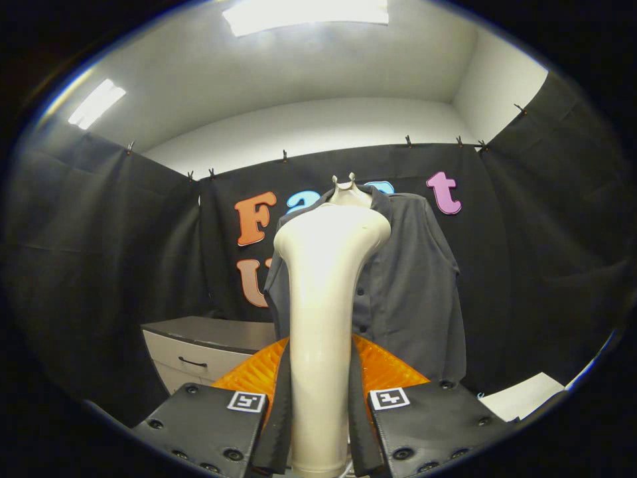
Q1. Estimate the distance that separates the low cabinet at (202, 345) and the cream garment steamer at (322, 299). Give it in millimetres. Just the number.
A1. 603

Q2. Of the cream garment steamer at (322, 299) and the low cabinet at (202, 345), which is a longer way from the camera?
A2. low cabinet

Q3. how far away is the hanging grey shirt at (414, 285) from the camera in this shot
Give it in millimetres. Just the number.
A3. 447

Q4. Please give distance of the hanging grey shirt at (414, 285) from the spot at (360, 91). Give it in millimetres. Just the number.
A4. 2442

